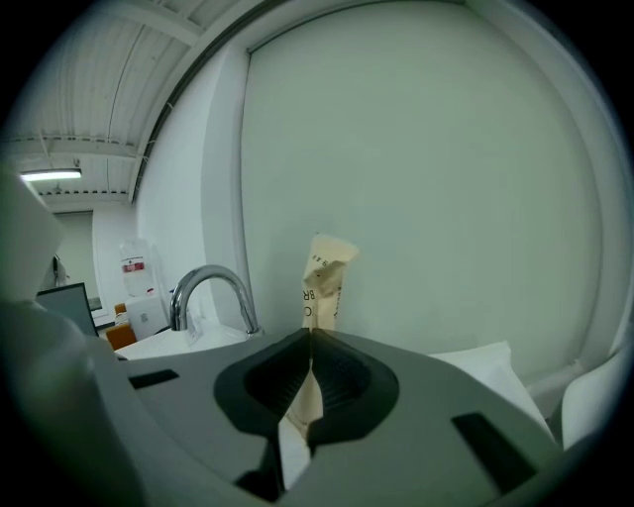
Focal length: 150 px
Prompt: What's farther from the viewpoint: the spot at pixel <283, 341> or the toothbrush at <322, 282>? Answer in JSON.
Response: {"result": "toothbrush at <322, 282>"}

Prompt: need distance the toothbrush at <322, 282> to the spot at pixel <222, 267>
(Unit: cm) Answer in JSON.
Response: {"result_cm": 19.8}

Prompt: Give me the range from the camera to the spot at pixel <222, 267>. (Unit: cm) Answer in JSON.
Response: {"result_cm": 22.7}

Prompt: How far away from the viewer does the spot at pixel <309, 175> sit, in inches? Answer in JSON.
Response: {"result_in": 16.2}

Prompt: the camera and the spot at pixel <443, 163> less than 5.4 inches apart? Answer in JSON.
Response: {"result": false}

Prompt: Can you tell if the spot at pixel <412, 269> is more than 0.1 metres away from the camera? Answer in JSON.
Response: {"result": true}

